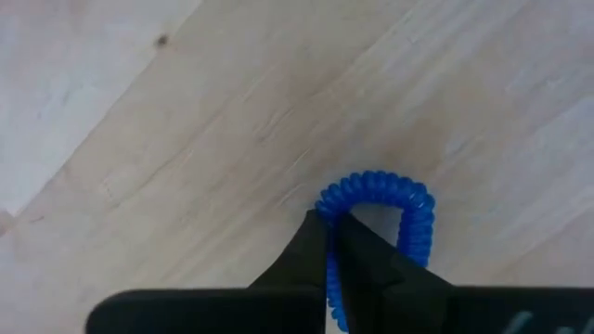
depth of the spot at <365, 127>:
9.2 centimetres
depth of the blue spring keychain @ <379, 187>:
9.2 centimetres
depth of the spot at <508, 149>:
9.1 centimetres
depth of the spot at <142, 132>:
9.7 centimetres
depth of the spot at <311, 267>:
6.6 centimetres
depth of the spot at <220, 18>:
8.6 centimetres
